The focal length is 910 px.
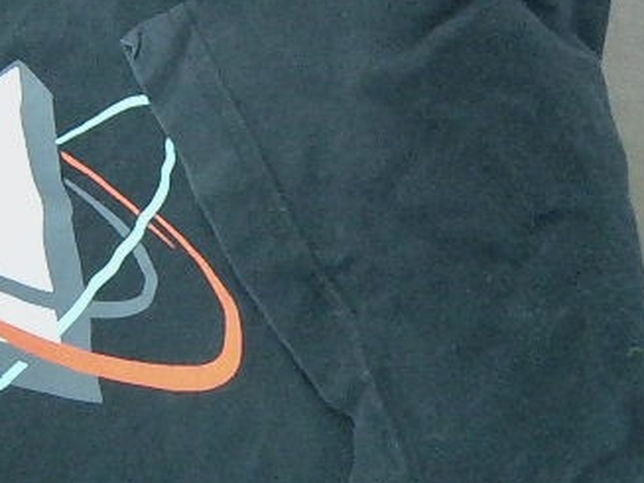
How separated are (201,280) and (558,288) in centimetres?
12.2

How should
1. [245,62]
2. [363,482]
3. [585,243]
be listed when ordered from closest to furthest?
1. [585,243]
2. [363,482]
3. [245,62]

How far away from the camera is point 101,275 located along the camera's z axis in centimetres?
31.7

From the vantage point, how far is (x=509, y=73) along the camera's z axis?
9.54 inches

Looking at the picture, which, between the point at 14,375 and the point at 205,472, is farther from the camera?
the point at 14,375

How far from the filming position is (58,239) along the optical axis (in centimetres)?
32.6

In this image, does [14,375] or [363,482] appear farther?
[14,375]

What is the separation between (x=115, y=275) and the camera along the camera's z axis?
0.315 meters

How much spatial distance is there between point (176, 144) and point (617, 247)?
147 millimetres

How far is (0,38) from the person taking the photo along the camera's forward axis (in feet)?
1.139

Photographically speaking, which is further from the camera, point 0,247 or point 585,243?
point 0,247

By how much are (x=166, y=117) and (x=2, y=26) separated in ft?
0.291

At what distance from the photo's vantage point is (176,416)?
297 millimetres

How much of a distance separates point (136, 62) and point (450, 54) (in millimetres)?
114

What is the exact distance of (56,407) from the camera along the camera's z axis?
1.042 feet

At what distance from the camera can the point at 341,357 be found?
264mm

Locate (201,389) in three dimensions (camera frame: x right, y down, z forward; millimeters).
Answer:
(-38, 47, 294)

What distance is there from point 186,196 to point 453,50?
105 millimetres

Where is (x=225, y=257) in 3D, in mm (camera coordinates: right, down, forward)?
(-30, 5, 288)

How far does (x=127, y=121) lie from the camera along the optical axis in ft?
1.046

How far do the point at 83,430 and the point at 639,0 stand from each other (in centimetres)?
22.3

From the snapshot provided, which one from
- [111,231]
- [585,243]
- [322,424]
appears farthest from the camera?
[111,231]

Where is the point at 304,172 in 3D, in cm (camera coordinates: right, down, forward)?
(-0.5, -2.1, 27.8)
